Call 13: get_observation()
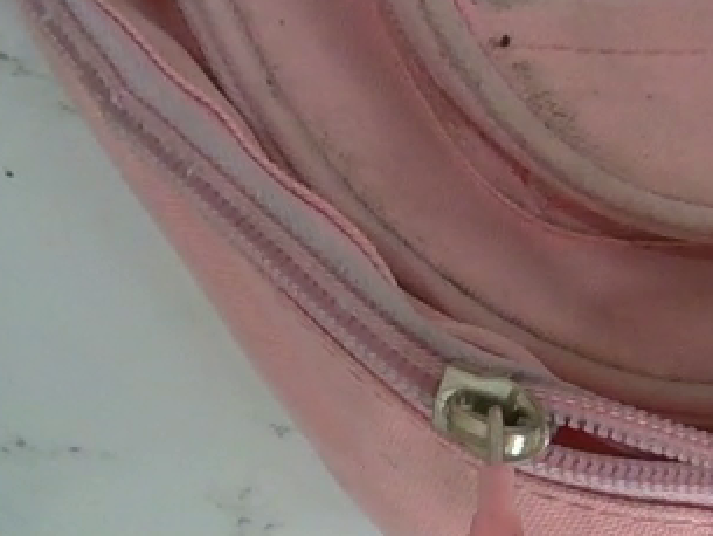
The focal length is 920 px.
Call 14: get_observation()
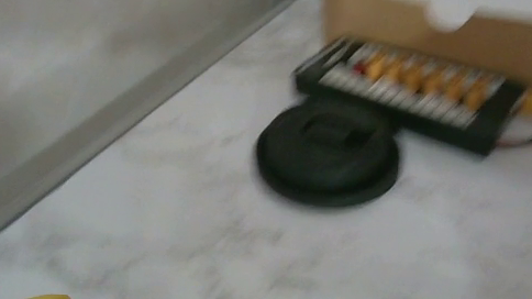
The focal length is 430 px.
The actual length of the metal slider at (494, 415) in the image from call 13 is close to 13 millimeters.
